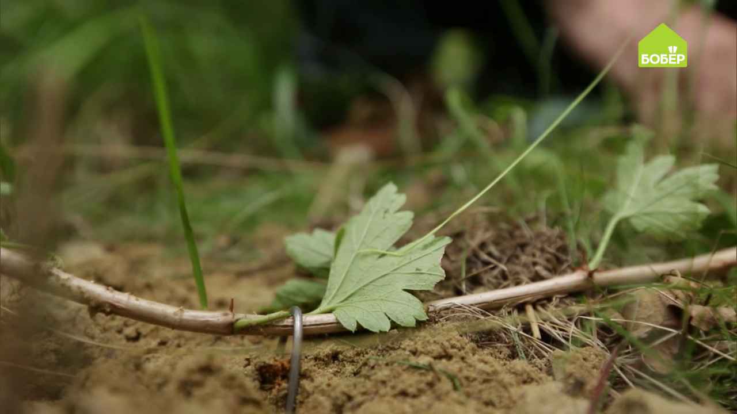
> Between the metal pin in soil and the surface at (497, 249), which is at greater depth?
the surface at (497, 249)
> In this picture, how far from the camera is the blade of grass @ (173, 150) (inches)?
12.7 inches
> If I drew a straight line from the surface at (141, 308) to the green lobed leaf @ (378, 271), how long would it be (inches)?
3.1 inches
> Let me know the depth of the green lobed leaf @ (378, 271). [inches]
11.8 inches
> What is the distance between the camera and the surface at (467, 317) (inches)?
11.7 inches
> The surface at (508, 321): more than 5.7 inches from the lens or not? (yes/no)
yes
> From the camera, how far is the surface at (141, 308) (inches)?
11.4 inches
